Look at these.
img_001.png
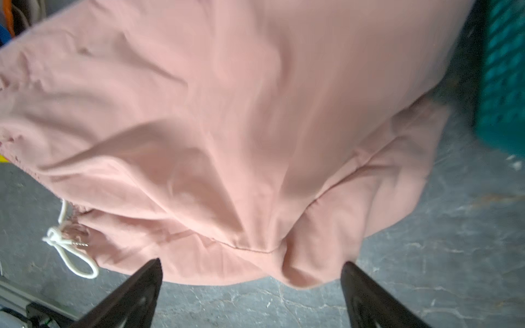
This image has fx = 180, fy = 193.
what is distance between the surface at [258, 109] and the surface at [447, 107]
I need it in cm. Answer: 16.7 cm
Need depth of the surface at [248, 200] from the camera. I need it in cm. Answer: 16.8 cm
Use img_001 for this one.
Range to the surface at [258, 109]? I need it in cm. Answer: 16.6 cm
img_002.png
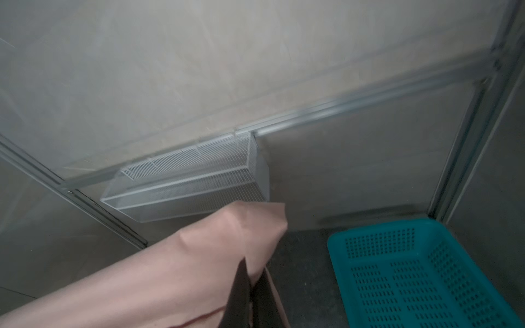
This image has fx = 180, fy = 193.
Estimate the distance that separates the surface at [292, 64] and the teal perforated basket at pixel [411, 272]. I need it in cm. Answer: 56.4 cm
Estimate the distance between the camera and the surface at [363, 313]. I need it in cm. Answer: 44.8 cm
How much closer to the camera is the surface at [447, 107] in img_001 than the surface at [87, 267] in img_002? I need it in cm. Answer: 55.1 cm
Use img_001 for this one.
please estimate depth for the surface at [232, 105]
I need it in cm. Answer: 17.5 cm
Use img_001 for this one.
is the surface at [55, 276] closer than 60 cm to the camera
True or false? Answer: true
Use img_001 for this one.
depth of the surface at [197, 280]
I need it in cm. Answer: 22.1 cm
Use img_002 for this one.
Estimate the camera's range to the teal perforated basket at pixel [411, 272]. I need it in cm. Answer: 47.1 cm
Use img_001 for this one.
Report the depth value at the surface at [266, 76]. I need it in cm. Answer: 16.3 cm
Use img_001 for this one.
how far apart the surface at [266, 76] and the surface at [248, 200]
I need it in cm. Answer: 10.4 cm
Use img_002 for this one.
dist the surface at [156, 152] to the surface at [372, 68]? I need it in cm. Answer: 53.2 cm
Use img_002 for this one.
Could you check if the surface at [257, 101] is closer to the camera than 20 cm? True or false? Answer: false
